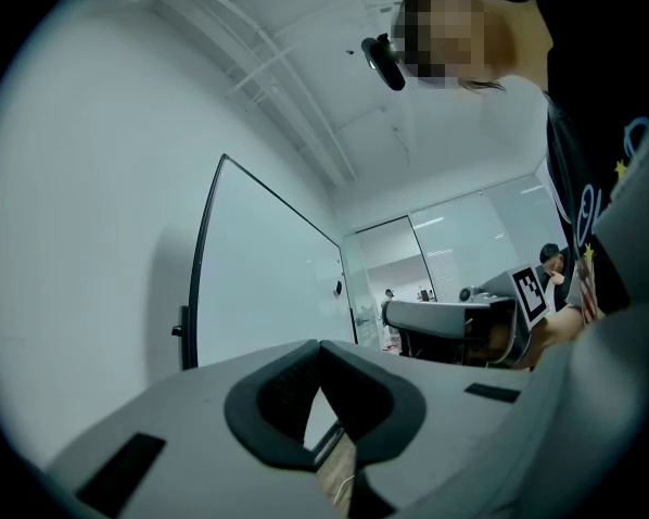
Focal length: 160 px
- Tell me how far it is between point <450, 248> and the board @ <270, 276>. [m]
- I get 2.408 m.
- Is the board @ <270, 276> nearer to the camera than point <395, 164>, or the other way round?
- The board @ <270, 276> is nearer.
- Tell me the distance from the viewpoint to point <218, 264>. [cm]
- The depth is 37.5 cm.
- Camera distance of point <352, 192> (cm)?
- Estimated at 276.8 cm.
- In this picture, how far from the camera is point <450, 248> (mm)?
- 1955 mm, roughly.
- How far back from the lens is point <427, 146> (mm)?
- 2294 mm.
